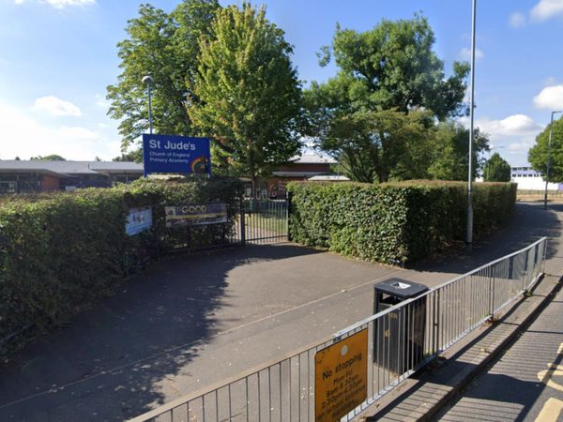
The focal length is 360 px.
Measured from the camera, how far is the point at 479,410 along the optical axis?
12.3ft

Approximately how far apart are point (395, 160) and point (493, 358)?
1907 centimetres

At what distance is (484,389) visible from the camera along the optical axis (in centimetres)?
415

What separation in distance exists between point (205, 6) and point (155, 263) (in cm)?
2234

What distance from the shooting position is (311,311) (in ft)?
21.4

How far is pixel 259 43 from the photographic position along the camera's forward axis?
19.9m

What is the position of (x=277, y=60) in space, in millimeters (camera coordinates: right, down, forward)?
(-278, -8713, 20639)

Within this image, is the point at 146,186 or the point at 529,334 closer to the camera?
the point at 529,334

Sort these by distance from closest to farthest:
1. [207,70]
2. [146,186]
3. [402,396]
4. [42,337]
[402,396]
[42,337]
[146,186]
[207,70]

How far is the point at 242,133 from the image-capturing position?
19983mm

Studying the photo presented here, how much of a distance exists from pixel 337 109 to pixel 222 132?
1104 centimetres

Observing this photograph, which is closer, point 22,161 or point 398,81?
point 398,81

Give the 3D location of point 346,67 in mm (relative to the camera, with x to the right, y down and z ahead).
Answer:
(5260, -11679, 29436)

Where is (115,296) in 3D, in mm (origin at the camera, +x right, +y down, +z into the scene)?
(-3287, 1698, 6891)

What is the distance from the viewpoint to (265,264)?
9.81 metres

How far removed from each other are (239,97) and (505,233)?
14.5 meters

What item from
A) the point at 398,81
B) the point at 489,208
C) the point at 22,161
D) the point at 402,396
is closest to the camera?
the point at 402,396

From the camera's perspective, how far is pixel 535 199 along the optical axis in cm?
5600

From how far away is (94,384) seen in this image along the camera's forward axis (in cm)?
401

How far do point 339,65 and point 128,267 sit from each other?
27.0 meters

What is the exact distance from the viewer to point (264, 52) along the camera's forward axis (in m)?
20.1

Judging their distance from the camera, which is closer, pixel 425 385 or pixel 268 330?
pixel 425 385

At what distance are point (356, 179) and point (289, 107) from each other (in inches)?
318
